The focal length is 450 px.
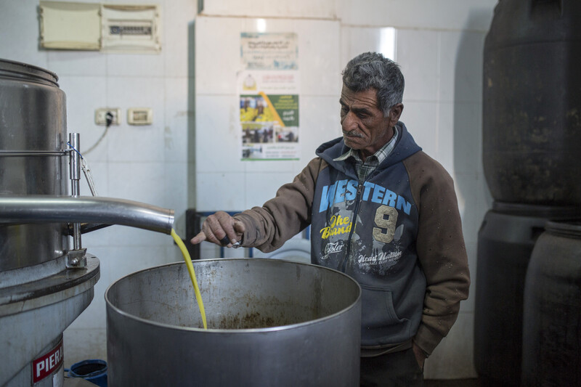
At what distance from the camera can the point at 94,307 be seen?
2270mm

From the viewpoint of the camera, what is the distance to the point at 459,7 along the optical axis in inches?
93.4

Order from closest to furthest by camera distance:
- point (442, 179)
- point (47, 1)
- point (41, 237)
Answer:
point (41, 237)
point (442, 179)
point (47, 1)

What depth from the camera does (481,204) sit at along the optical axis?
8.03 feet

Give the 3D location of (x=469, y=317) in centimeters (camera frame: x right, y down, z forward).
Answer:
(98, 68, 246)

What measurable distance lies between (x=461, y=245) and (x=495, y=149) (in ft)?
3.80

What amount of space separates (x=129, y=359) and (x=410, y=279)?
82 cm

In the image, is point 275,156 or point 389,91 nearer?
point 389,91

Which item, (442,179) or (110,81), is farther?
(110,81)

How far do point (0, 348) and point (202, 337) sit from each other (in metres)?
0.49

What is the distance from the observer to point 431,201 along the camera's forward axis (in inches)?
46.9

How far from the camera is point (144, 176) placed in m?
2.27

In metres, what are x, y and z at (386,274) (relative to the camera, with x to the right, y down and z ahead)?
(0.26, 0.22, 1.22)

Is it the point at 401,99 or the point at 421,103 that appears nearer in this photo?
the point at 401,99

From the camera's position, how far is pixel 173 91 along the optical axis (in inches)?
89.2

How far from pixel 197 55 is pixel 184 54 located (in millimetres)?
122

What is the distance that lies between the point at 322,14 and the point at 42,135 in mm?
1638

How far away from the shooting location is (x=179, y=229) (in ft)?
7.57

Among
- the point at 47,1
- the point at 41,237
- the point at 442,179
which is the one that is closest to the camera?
the point at 41,237

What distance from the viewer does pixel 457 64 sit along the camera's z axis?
239 centimetres

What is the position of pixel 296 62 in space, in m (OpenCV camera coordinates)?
(0.03, -0.65, 2.22)

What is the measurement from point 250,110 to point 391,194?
118 centimetres

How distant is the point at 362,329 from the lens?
1210 millimetres
